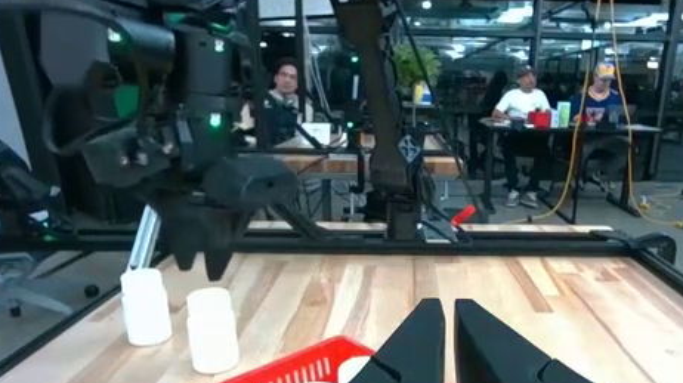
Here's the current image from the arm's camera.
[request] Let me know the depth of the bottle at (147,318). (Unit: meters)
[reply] 0.477 meters
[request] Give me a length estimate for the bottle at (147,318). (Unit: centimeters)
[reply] 7.6 centimeters
